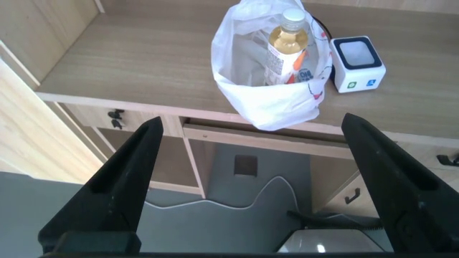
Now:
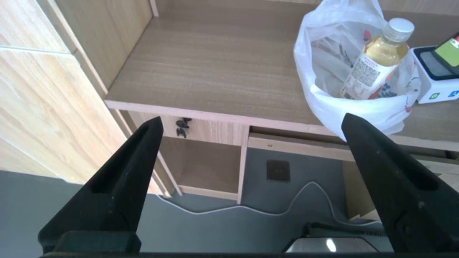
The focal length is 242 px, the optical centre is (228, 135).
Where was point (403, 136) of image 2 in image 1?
[320, 124]
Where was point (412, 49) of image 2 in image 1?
[333, 40]
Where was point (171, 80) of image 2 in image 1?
[103, 73]
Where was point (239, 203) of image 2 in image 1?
[204, 198]
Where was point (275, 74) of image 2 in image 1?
[205, 66]
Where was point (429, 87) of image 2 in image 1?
[344, 75]
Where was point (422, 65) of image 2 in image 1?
[340, 55]
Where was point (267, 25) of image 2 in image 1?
[209, 20]
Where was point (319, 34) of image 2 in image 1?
[253, 27]
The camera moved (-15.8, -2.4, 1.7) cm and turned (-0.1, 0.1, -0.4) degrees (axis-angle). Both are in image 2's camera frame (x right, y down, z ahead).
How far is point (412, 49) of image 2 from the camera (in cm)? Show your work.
Same point in image 1: (333, 40)
Lens distortion: small
Corrected for the turn = (333, 40) rotated by (0.1, -0.1, 0.4) degrees = (333, 40)
Shift in x = 333 - 412 = -79 px
Pixels from centre = 333 - 228 = 105 px
Depth = (focal length * move right - pixels from centre * move ahead) / shift = (242 * (-15.8) - 105 * 1.7) / (-79) = (-3823.6 - 178.5) / (-79) = -4002.1 / (-79) = 50.7 cm
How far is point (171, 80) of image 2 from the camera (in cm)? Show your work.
Same point in image 1: (103, 73)
Lens distortion: small
Corrected for the turn = (103, 73) rotated by (0.1, -0.1, 0.4) degrees = (103, 72)
Shift in x = 103 - 171 = -68 px
Pixels from centre = 103 - 228 = -125 px
Depth = (focal length * move right - pixels from centre * move ahead) / shift = (242 * (-15.8) - (-125) * 1.7) / (-68) = (-3823.6 - (-212.5)) / (-68) = -3611.1 / (-68) = 53.1 cm
